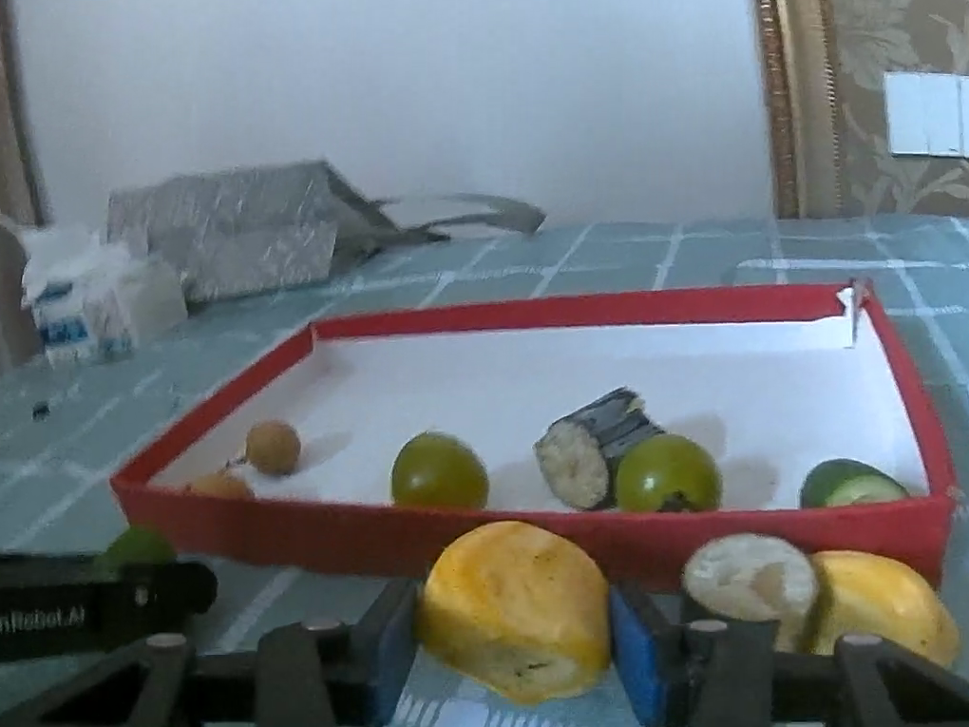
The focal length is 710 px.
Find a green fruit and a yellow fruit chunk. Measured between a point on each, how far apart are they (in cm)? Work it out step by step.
Green fruit: pixel (667, 472), depth ≈ 21.9 cm
Yellow fruit chunk: pixel (514, 601), depth ≈ 12.4 cm
Difference in the image plane ≈ 5.1 cm
Depth difference = 21.9 − 12.4 = 9.5 cm
Total distance = √(difference in the image plane² + depth difference²) = √(5.1² + 9.5²) = 10.8 cm
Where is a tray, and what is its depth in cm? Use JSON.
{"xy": [783, 378], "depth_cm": 31.5}
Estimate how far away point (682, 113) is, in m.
0.76
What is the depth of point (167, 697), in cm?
7.0
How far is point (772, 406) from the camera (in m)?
0.29
